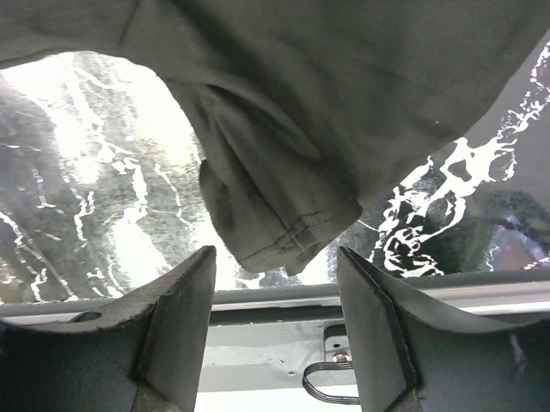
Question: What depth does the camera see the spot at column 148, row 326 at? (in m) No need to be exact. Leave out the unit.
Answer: 0.07

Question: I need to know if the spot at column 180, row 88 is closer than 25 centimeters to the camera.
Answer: Yep.

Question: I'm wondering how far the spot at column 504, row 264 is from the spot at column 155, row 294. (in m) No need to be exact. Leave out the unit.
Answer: 0.24

